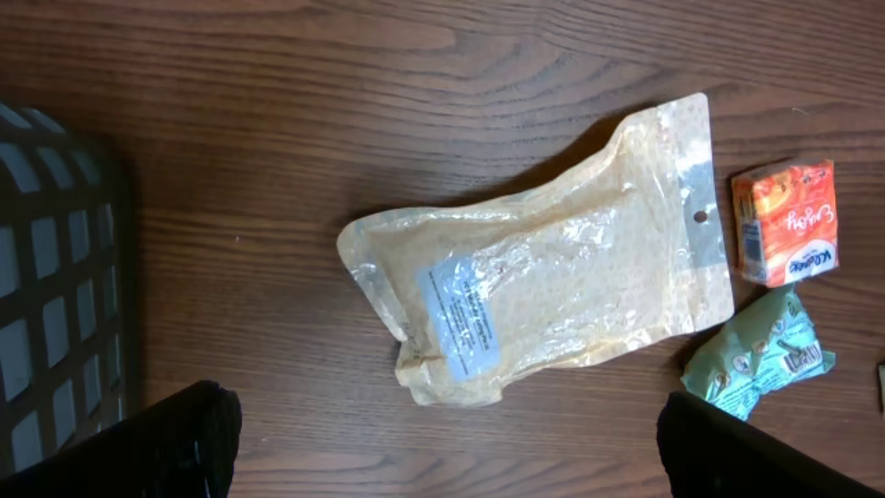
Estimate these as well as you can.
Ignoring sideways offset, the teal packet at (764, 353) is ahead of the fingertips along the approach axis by 6.5 in.
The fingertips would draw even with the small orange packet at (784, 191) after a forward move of 7.7 in.
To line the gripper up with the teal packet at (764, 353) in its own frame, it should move 8.4 in right and 4.7 in down.
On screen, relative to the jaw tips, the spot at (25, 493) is lower.
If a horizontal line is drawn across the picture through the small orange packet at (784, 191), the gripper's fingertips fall below it.
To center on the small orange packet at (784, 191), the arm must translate right.
